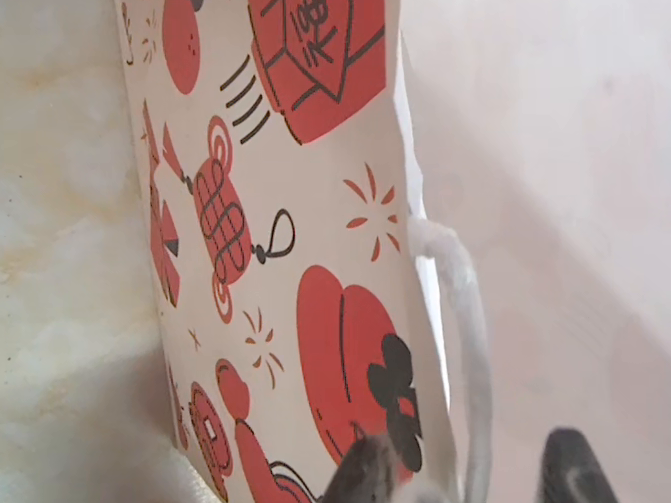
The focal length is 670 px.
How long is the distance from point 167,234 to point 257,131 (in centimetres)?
9.9

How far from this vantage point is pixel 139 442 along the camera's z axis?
354 millimetres

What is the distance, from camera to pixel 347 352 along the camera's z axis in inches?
6.98

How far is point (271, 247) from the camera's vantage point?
198 millimetres

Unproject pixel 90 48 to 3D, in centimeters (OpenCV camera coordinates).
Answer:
(-10.7, -8.6, 31.2)

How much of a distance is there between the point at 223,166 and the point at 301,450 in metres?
0.08

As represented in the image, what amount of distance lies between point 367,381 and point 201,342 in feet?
0.36

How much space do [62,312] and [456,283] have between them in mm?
264

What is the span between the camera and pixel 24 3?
29.8 cm

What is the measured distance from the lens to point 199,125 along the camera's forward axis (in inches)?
8.66

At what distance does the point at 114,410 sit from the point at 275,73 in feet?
0.72

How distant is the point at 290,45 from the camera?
0.16 metres

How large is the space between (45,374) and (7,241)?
0.06 meters

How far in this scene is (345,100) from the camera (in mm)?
146

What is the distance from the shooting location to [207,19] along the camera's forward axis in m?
0.20

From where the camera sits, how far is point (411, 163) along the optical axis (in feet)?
0.36

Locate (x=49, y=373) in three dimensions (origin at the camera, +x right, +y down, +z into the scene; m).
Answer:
(-0.117, 0.043, 0.331)

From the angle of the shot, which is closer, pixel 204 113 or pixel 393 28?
pixel 393 28

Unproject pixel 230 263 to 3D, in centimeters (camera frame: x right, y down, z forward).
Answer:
(-3.1, 0.1, 22.5)
